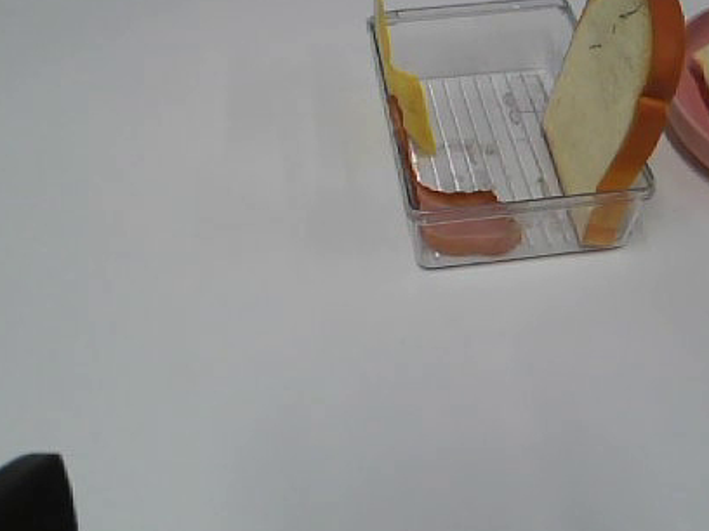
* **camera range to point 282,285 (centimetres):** 47.5
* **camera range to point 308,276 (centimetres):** 47.9
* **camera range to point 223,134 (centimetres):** 56.2
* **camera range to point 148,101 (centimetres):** 58.6
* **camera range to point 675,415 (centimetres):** 40.8
